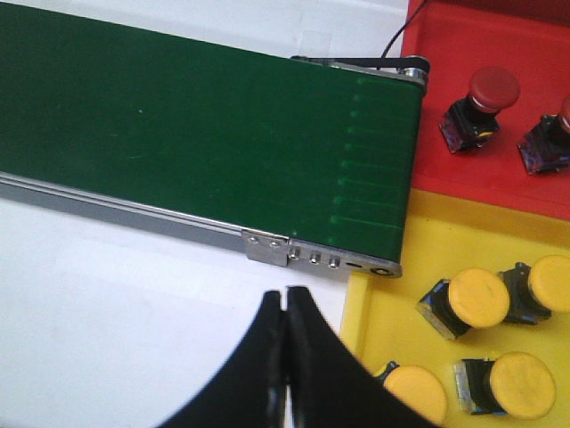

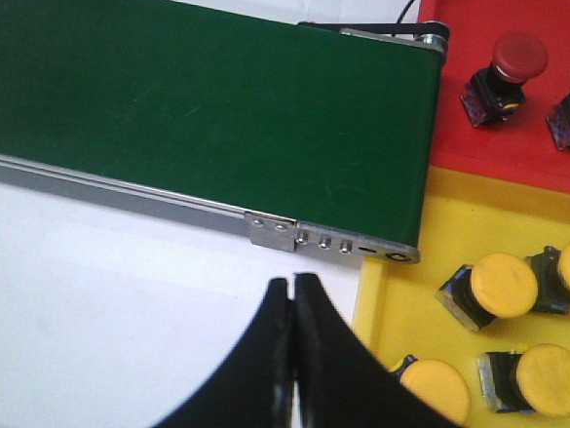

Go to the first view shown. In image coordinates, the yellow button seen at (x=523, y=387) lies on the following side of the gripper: right.
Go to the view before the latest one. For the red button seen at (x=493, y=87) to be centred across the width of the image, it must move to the left.
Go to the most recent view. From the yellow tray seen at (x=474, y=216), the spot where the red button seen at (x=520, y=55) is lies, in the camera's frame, 1.8cm right, 11.5cm up and 3.6cm back.
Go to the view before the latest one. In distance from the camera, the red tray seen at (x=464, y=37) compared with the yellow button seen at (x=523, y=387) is farther.
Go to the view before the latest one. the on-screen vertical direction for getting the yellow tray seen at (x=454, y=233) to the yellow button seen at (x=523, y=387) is down
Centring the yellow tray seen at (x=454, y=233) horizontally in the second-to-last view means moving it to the left.
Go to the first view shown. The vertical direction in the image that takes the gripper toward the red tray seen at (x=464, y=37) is up.
